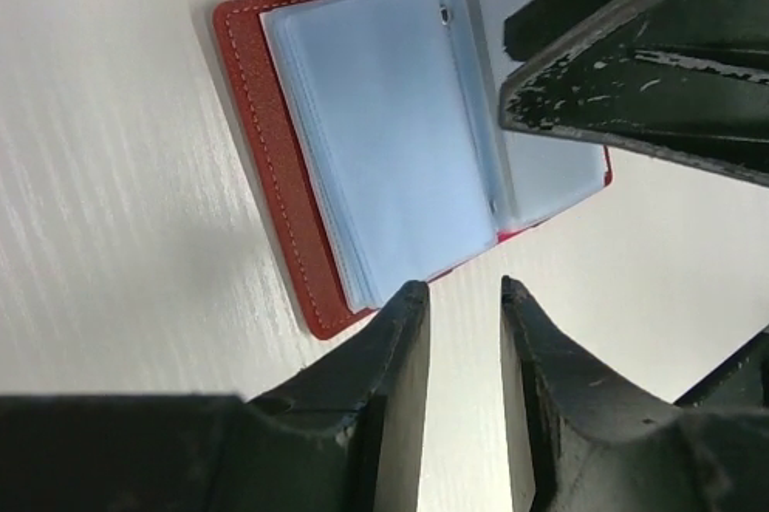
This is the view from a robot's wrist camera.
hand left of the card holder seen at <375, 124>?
No
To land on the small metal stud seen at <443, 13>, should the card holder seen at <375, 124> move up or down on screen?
Up
